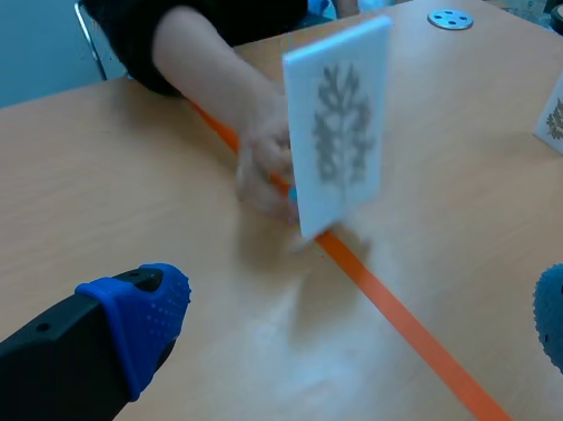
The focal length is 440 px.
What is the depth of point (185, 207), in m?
0.431
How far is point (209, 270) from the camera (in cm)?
38.3
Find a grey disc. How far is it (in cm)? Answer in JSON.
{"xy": [448, 19], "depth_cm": 74.1}
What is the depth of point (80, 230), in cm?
40.6
